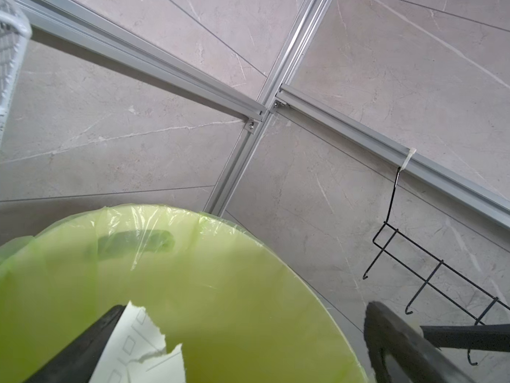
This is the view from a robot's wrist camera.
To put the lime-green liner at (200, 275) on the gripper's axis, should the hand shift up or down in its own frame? down
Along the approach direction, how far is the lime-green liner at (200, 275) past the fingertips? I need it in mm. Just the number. 146
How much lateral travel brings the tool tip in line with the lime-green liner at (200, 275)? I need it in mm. 54 to the left
